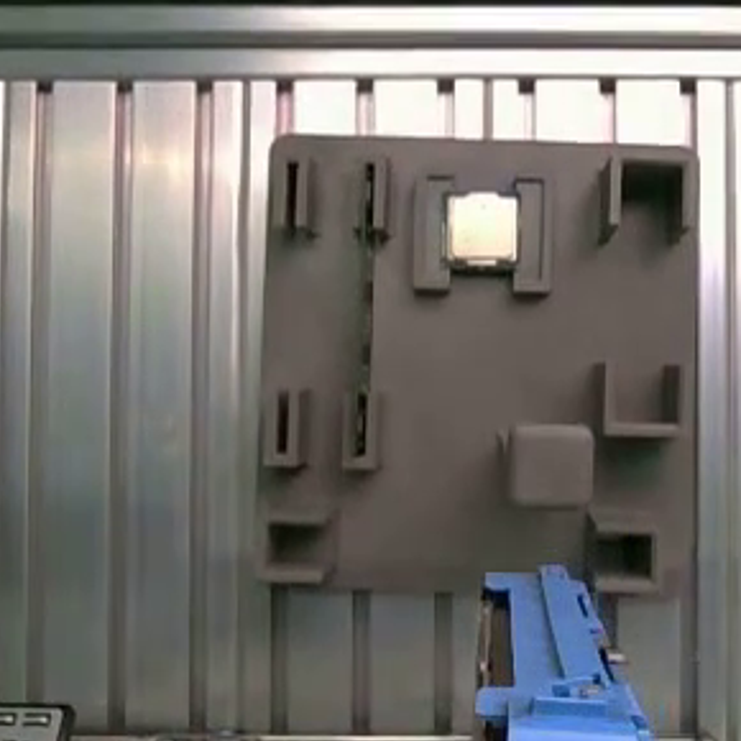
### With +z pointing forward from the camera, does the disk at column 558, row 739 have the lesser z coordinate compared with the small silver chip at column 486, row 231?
yes

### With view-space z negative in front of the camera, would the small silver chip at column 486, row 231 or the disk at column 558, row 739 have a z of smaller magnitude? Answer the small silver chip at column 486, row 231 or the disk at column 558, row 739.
the disk

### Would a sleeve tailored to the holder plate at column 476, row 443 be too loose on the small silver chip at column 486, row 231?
yes

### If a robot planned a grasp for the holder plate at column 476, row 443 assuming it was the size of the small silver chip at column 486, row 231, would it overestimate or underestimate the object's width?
underestimate

